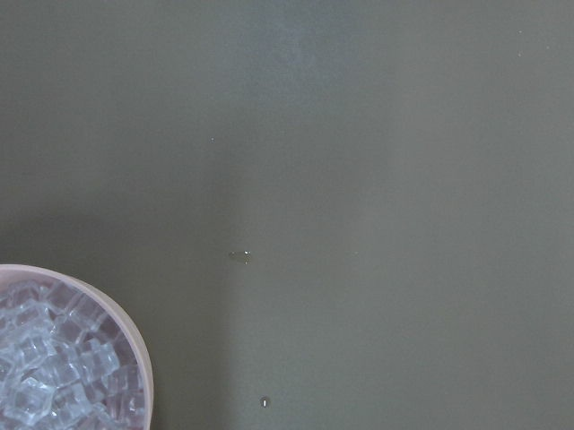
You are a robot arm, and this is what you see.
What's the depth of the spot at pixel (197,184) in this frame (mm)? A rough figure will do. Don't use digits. Three hundred ninety-six millimetres
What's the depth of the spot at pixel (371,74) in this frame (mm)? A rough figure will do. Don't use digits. Four hundred twelve millimetres
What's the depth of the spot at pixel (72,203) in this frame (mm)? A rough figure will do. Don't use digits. Three hundred eighty-nine millimetres
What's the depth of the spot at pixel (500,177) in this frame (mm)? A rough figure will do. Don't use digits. Four hundred nine millimetres
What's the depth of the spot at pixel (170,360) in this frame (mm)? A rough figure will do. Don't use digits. Three hundred eighty-one millimetres
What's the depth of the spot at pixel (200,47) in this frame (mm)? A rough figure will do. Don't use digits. Four hundred seven millimetres
